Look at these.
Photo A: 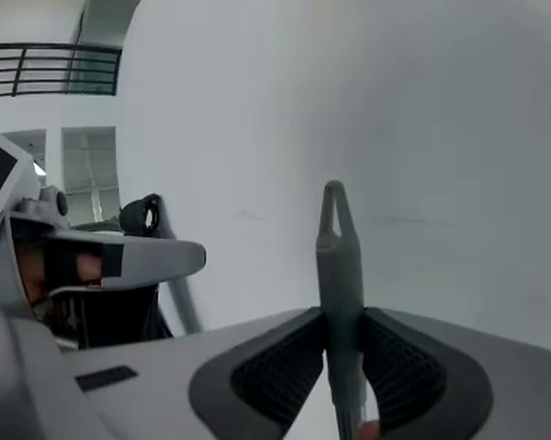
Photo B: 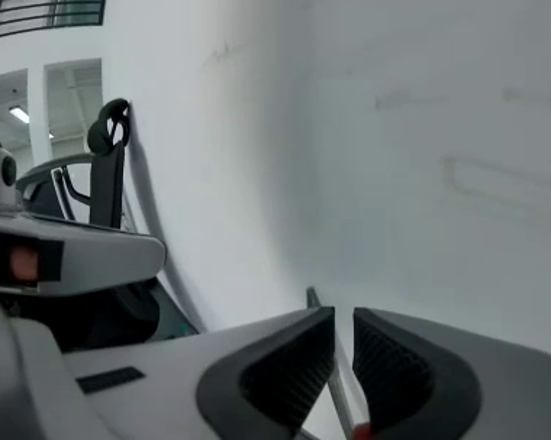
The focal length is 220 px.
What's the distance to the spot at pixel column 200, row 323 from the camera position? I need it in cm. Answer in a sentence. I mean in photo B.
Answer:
The distance from the camera to the spot at pixel column 200, row 323 is 97.3 cm.
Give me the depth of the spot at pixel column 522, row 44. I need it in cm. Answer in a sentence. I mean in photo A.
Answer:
The spot at pixel column 522, row 44 has a depth from the camera of 7.5 cm.
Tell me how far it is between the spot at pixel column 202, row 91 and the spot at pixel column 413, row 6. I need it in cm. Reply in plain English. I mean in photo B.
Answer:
Straight-line distance, the spot at pixel column 202, row 91 to the spot at pixel column 413, row 6: 29.1 cm.
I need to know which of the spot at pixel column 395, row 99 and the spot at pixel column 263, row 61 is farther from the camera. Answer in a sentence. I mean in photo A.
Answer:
Comparing the spot at pixel column 395, row 99 with the spot at pixel column 263, row 61, the object at greater depth is the spot at pixel column 263, row 61.
